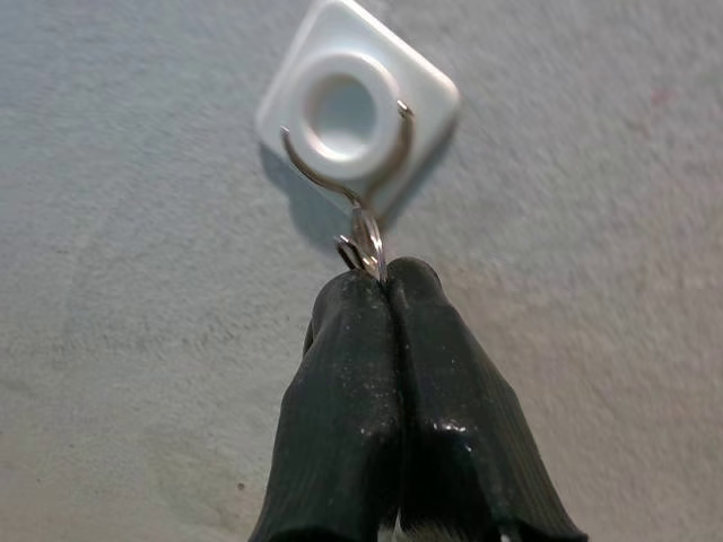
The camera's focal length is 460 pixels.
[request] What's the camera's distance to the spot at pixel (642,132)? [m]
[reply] Around 0.10m.
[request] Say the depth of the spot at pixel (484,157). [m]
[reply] That's 0.11m.
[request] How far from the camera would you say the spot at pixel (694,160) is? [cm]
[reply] Estimated at 9cm.
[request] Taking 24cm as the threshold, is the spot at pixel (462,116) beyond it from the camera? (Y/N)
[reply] N
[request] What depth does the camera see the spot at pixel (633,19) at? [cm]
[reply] 9cm, roughly.
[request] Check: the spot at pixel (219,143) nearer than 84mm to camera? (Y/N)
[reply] N
